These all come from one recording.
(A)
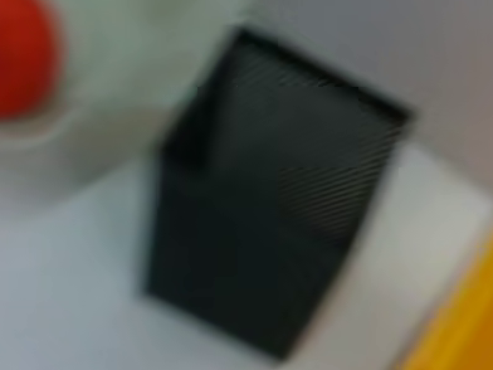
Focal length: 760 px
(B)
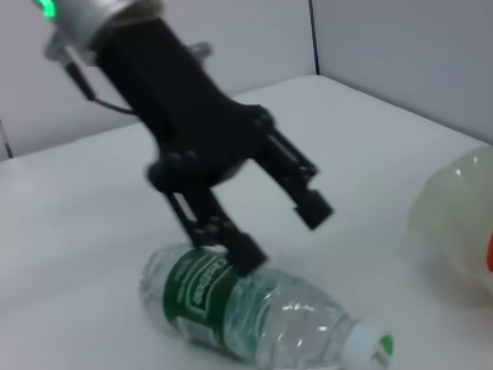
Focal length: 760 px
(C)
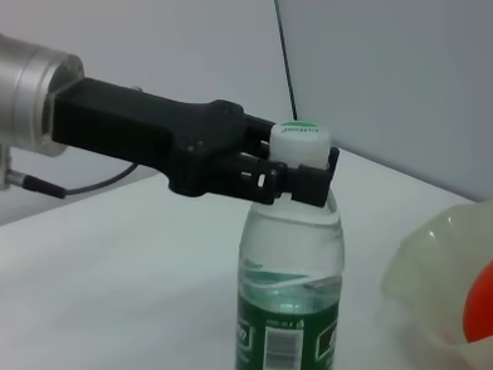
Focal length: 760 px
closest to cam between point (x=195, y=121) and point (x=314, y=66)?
point (x=195, y=121)
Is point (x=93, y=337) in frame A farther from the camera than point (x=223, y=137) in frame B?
no
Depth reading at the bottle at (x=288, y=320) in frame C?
42.3 centimeters
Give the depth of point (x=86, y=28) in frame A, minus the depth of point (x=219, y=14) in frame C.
-52.2 centimeters
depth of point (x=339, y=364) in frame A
33.9 centimeters
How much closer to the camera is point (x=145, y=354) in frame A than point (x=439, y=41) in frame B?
44.4 centimeters
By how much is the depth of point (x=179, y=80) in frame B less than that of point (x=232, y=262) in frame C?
26.4 centimeters
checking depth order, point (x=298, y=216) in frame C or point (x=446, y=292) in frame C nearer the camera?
point (x=298, y=216) in frame C
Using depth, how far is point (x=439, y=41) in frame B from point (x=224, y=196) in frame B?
26.8 centimeters
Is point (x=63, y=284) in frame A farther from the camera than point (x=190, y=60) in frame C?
no
